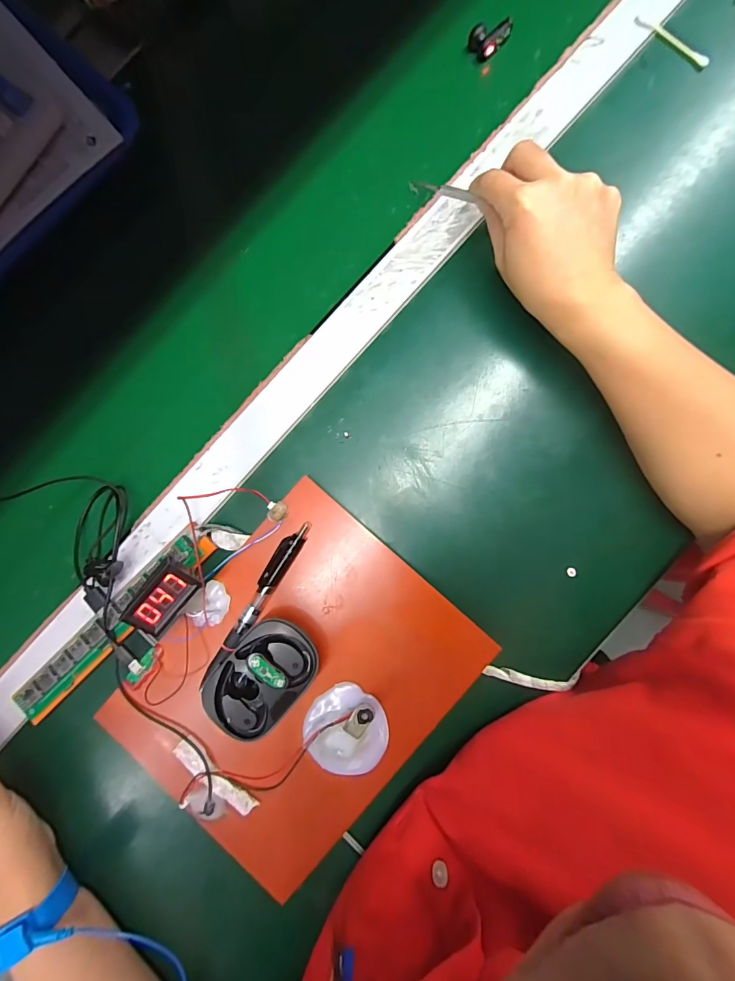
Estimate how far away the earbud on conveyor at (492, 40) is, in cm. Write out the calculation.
Edge pixels: (509, 17), (473, 56)
True size ≈ 4.6 cm
Apparent size = sqrt((509 - 473)^2 + (56 - 17)^2) = 53 px
Focal length ≈ 420 px
Depth = focal length * true size / apparent size = 420 * 4.6 / 53 = 36.5 cm
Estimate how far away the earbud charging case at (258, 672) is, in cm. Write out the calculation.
Edge pixels: (298, 628), (215, 724)
True size ≈ 9.2 cm
Apparent size = sqrt((298 - 215)^2 + (724 - 628)^2) = 127 px
Depth = focal length * true size / apparent size = 420 * 9.2 / 127 = 30.4 cm
